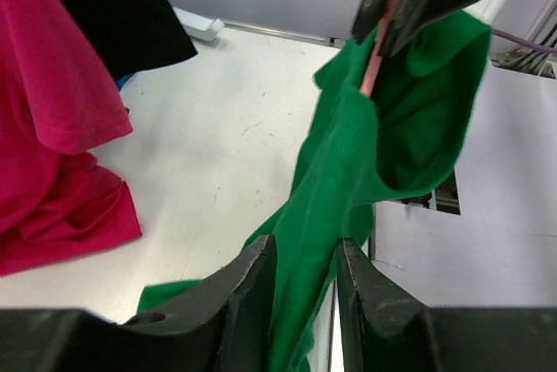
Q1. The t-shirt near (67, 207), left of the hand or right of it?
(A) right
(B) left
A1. (B) left

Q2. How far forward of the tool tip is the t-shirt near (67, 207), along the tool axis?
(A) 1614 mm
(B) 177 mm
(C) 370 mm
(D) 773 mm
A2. (B) 177 mm

